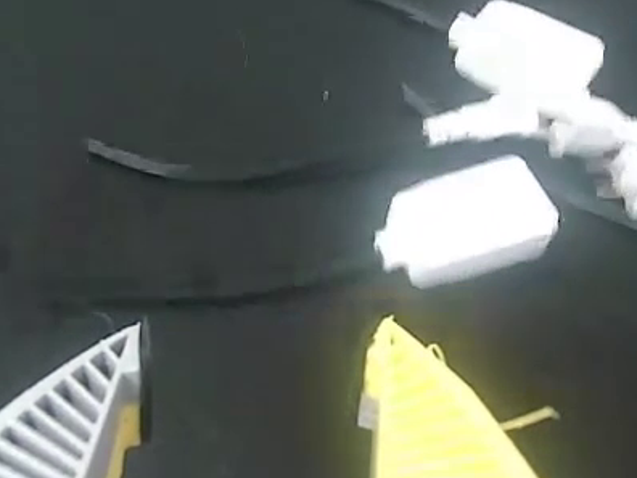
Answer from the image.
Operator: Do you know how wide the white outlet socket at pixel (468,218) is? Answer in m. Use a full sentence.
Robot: In reality, the white outlet socket at pixel (468,218) is 0.034 m wide.
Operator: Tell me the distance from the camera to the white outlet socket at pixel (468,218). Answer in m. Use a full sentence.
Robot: The camera is separated from the white outlet socket at pixel (468,218) by 0.235 m.
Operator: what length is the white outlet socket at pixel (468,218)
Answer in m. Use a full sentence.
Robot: The longest visible dimension of the white outlet socket at pixel (468,218) is 0.057 m.
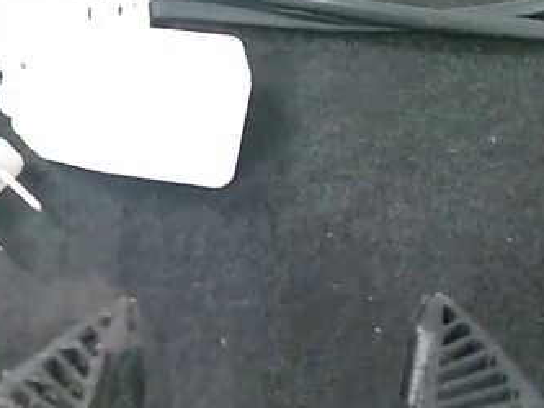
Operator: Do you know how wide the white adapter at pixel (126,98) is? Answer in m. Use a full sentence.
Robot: In reality, the white adapter at pixel (126,98) is 0.033 m wide.
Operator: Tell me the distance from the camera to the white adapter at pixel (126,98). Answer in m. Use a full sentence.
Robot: The camera is separated from the white adapter at pixel (126,98) by 0.164 m.
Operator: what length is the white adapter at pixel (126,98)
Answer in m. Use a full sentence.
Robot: The longest visible dimension of the white adapter at pixel (126,98) is 0.058 m.
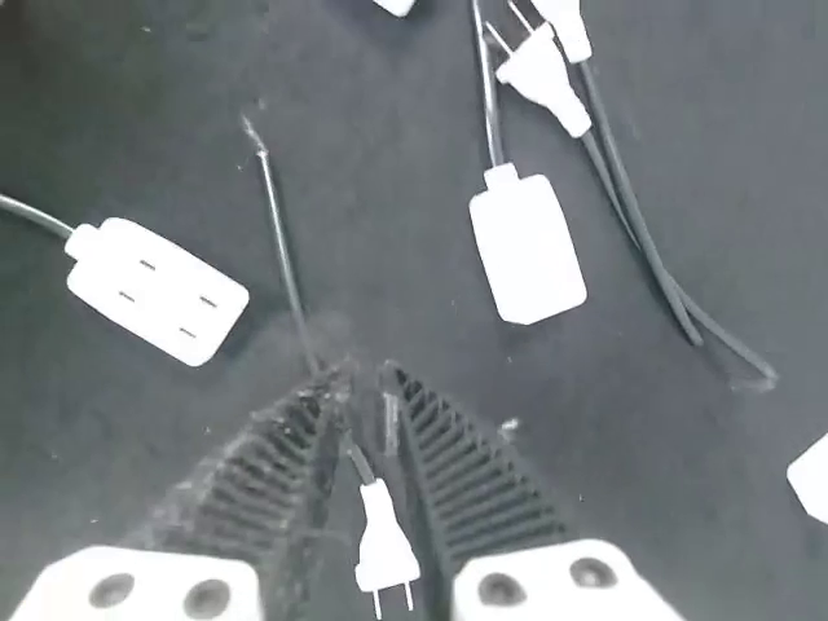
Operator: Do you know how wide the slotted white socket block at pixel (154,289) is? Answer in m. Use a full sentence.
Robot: In reality, the slotted white socket block at pixel (154,289) is 0.031 m wide.
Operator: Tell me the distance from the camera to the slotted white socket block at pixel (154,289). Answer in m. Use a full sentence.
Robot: The camera is separated from the slotted white socket block at pixel (154,289) by 0.189 m.
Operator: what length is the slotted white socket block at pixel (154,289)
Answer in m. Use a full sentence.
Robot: The longest visible dimension of the slotted white socket block at pixel (154,289) is 0.060 m.
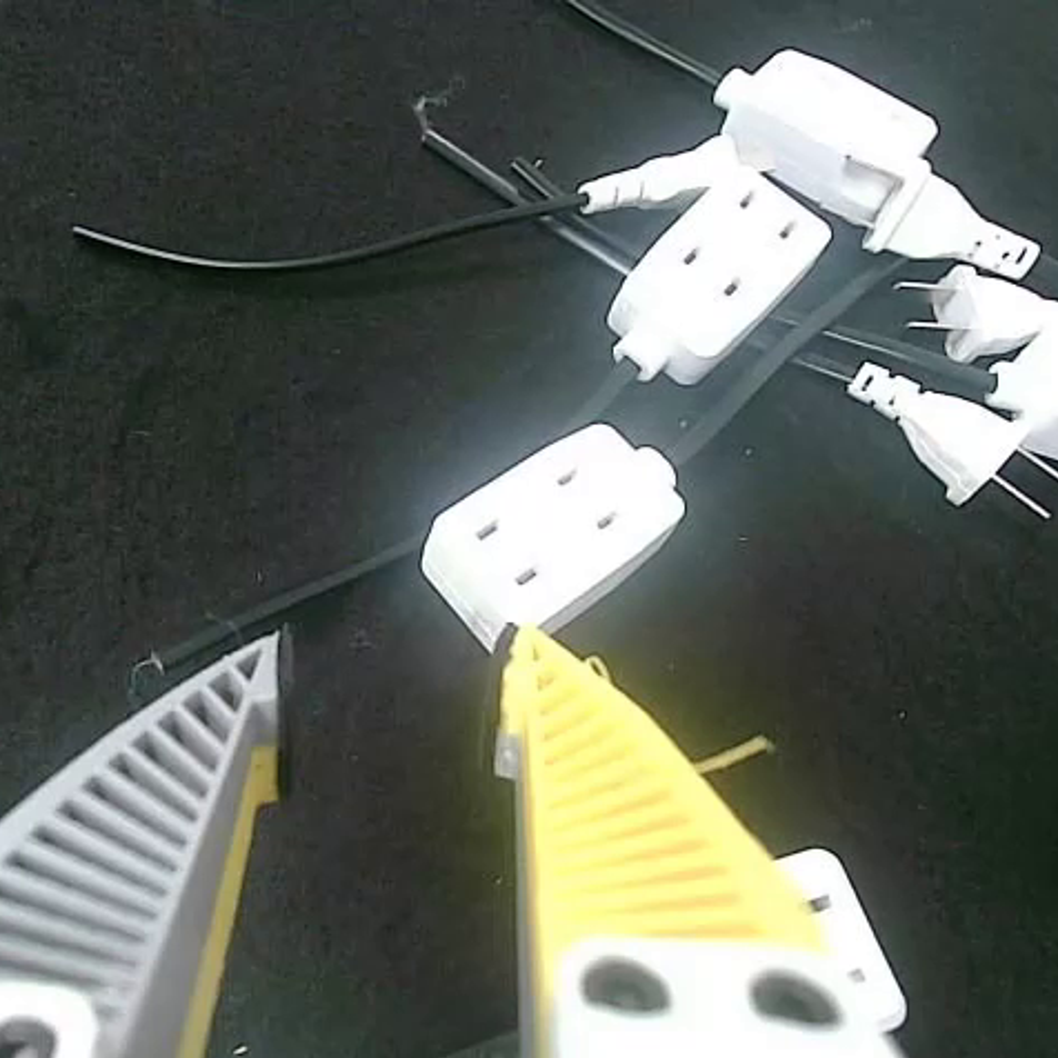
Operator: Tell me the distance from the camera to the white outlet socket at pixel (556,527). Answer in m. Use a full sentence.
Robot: The camera is separated from the white outlet socket at pixel (556,527) by 0.199 m.
